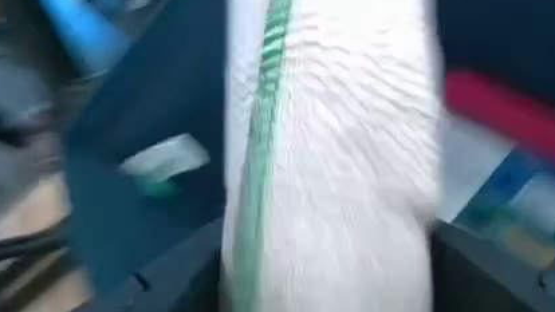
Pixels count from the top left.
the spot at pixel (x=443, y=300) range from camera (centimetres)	9
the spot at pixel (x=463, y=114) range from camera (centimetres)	36
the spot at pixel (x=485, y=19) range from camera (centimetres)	31
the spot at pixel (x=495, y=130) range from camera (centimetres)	35
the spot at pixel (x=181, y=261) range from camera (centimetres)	8
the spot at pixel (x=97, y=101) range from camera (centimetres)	30
